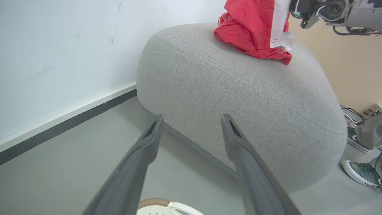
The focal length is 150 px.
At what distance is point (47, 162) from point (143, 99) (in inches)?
12.01

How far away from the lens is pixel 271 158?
0.31 m

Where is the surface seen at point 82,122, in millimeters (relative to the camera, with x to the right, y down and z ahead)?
(-366, 28, 471)

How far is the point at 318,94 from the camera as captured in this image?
305 mm

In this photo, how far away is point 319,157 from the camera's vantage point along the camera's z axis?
0.28 meters

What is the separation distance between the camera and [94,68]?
409mm

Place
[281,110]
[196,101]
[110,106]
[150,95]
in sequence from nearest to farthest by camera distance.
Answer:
1. [281,110]
2. [196,101]
3. [150,95]
4. [110,106]

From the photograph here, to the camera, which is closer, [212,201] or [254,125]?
[254,125]

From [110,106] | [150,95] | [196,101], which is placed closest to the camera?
[196,101]

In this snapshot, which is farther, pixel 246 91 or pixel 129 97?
pixel 129 97

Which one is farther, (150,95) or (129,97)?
(129,97)

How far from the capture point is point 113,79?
0.49 m

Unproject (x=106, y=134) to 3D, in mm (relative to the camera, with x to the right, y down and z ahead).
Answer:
(-282, 69, 472)

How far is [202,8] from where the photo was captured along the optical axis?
665 mm

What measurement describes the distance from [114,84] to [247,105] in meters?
0.45

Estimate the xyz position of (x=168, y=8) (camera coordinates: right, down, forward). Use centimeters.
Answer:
(-8.5, -38.4, 51.1)

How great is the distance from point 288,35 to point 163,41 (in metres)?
0.29

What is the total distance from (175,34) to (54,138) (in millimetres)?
462

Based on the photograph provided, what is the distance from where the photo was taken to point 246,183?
74mm

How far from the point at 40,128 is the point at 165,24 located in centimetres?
52.3

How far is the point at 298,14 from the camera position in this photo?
284 millimetres

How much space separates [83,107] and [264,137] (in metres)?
0.51

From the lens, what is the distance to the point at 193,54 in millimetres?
328
